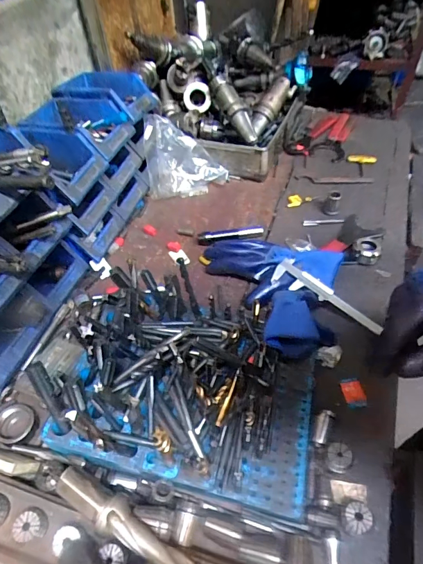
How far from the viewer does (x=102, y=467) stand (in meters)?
0.440

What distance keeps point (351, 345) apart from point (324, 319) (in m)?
0.055

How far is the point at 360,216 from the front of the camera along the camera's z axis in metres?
0.730

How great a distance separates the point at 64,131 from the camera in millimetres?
599

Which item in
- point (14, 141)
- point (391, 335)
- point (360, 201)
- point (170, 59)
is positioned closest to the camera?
point (391, 335)

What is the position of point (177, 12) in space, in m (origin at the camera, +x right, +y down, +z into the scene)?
(-0.079, -0.635, 0.922)

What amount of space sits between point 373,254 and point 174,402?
40.8 cm

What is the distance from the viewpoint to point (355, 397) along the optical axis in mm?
514

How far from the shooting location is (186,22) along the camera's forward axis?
927 mm

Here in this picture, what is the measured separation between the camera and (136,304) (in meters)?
0.524

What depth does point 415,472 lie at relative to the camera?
49.7 centimetres

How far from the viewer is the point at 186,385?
46.3 cm

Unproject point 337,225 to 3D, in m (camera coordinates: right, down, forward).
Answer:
(0.232, -0.104, 0.720)

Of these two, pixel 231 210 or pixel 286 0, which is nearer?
pixel 231 210

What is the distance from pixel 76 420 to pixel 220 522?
19.2cm

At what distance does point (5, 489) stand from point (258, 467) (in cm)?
27.6

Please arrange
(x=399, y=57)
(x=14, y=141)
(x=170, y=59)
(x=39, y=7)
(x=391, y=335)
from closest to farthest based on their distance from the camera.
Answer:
(x=391, y=335), (x=14, y=141), (x=39, y=7), (x=170, y=59), (x=399, y=57)

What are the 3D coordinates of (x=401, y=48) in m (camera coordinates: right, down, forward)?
(0.740, -0.910, 1.521)

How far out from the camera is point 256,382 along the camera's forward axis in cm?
48.9

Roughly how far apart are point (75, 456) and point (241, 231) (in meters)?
0.433

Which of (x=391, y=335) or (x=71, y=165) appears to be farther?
(x=71, y=165)

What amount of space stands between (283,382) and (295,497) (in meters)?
0.130

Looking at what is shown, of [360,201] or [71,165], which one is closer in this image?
[71,165]
